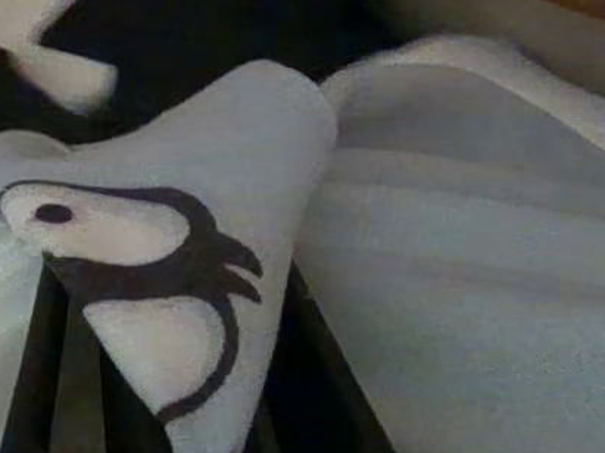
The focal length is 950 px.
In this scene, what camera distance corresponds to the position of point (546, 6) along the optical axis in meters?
0.64

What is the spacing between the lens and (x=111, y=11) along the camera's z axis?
0.86 metres

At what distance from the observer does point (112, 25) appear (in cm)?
84.3

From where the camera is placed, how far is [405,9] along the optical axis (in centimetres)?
79.4

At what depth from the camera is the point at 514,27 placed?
26.88 inches
